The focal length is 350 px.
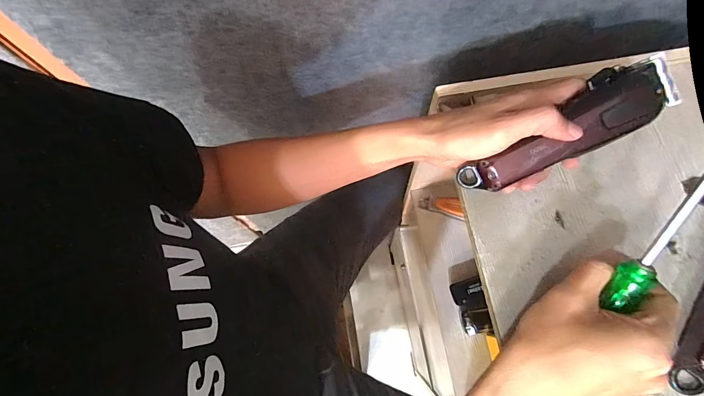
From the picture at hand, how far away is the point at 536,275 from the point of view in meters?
0.313

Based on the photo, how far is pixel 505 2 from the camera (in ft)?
1.316

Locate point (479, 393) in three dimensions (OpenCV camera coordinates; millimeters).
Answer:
(92, 142, 253)

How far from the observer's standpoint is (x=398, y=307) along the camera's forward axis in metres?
1.172

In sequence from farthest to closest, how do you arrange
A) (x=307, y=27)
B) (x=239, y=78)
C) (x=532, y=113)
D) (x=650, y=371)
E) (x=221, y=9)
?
1. (x=239, y=78)
2. (x=307, y=27)
3. (x=221, y=9)
4. (x=532, y=113)
5. (x=650, y=371)

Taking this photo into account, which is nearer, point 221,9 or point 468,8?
point 221,9

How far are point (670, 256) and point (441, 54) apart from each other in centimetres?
33.1

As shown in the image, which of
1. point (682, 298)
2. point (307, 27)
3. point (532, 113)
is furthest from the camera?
point (307, 27)

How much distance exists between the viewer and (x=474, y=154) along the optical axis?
29.3 centimetres

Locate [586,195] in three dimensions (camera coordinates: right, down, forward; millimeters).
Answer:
(224, -3, 333)

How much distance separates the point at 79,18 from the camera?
1.106 feet

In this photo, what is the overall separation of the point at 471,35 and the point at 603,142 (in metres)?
0.228

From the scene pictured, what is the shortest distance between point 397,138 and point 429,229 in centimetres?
33.2

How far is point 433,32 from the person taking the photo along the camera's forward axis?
426 mm

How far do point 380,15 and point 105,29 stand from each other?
0.287 metres

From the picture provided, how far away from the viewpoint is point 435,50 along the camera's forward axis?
45.7 centimetres

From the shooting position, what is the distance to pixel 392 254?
1207mm

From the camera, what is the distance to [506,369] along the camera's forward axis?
24.8 cm

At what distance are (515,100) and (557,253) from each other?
143mm

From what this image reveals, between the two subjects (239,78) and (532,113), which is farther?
(239,78)

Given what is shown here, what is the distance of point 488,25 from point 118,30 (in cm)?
41.6

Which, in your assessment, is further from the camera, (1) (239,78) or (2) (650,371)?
(1) (239,78)

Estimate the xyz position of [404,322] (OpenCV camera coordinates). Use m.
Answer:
(0.172, 0.411, 1.150)
